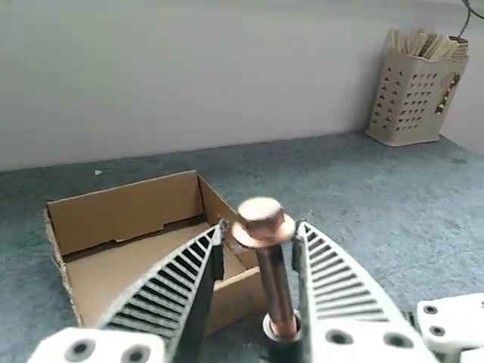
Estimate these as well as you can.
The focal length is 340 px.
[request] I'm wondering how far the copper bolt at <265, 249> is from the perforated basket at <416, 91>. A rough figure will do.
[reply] approximately 0.59 metres
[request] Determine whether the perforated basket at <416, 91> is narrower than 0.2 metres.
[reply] yep
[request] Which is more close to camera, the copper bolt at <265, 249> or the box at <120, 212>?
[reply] the copper bolt
